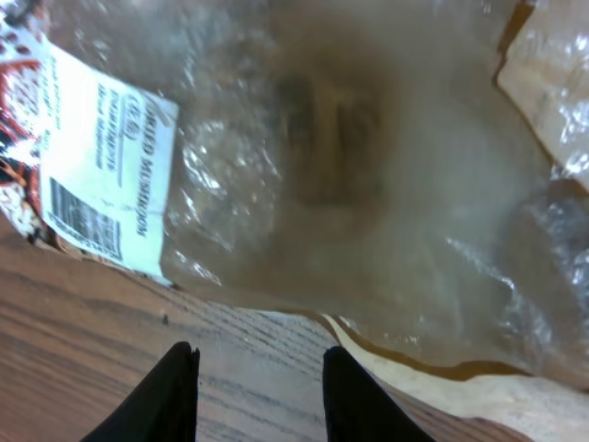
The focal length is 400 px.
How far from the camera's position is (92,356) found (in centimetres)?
15.8

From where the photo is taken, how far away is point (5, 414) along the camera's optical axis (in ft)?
0.598

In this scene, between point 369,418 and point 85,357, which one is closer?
point 369,418

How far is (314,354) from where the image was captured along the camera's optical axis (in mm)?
133

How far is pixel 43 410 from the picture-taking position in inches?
6.88

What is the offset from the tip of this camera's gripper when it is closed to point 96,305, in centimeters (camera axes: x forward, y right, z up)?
(5.4, -7.1, 0.2)

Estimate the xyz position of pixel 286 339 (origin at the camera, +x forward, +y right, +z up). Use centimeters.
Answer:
(13.4, -0.3, -4.0)

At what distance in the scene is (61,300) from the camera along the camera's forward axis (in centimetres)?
15.3

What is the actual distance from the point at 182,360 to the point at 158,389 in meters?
0.012

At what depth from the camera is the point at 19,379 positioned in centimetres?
17.3

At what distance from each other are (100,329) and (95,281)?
0.021m

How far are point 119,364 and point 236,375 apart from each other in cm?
5.1

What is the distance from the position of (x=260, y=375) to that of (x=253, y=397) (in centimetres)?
1.1

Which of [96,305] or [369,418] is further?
[96,305]

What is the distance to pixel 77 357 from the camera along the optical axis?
6.30 inches

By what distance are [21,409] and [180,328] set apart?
0.349ft

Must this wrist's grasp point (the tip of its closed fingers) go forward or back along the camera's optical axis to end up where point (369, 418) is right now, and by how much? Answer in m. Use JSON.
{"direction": "back", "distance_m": 0.032}

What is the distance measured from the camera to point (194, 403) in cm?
9.0

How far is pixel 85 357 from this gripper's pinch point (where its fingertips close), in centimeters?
10.6

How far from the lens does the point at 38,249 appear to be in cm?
14.8

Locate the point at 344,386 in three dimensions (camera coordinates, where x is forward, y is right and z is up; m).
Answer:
(0.074, 0.009, -0.030)

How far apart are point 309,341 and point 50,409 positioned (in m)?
0.131

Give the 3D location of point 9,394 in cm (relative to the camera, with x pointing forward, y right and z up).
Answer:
(17.7, -13.4, -8.1)
